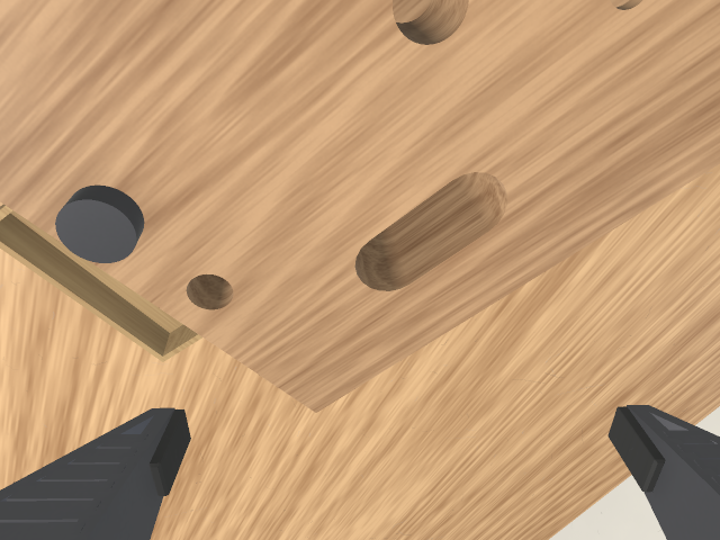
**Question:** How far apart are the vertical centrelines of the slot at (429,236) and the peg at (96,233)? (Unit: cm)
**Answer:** 8.1 cm

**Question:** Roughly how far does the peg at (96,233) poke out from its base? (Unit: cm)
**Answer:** 0.7 cm

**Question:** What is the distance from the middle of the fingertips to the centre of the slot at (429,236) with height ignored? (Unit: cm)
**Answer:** 2.5 cm

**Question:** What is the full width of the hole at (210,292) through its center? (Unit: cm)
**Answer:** 1.2 cm

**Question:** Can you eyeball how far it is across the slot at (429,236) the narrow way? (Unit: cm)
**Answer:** 2.0 cm

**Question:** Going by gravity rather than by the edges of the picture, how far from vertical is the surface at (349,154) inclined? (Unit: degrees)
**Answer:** 90°

